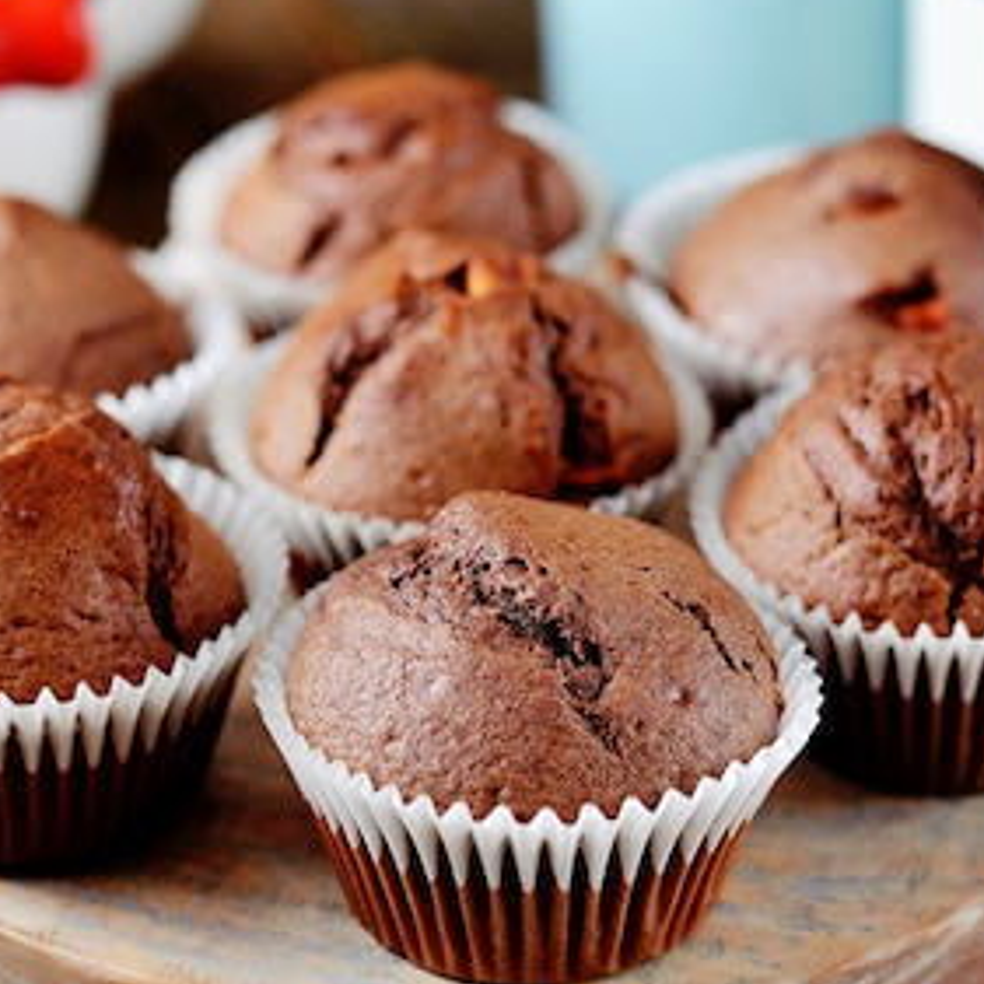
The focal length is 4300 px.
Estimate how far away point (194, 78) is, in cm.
93.6
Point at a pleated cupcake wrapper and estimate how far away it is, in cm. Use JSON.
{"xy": [530, 863], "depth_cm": 57.4}
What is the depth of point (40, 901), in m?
0.610
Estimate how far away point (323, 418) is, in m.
0.655
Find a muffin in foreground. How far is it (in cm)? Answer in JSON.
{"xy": [530, 737], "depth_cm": 57.3}
